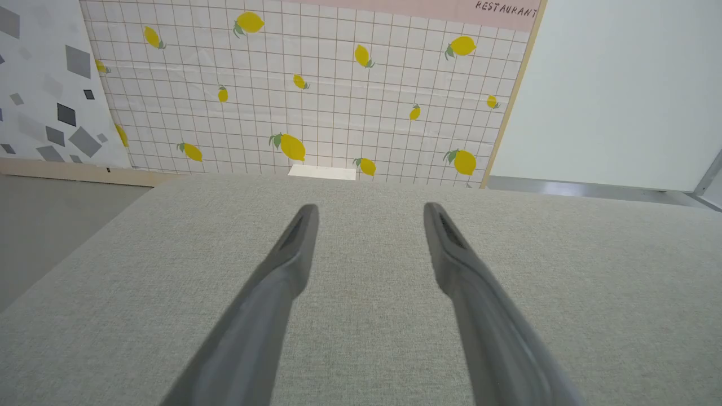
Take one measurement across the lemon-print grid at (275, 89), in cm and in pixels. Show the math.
True span ~ 123.3 cm
Opposite edges: (104, 81), (507, 100)
Span in pixels = sqrt((507 - 104)**2 + (100 - 81)**2) = 403 px
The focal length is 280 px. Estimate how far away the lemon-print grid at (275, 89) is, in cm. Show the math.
Distance from the camera = focal length * true span / span in pixels = 280 * 123.3 / 403 = 85.7 cm
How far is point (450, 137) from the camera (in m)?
0.904
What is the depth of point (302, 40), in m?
0.761
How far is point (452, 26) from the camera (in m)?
0.745
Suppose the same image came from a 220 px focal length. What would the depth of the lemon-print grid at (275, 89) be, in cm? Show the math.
Distance from the camera = focal length * true span / span in pixels = 220 * 123.3 / 403 = 67.3 cm
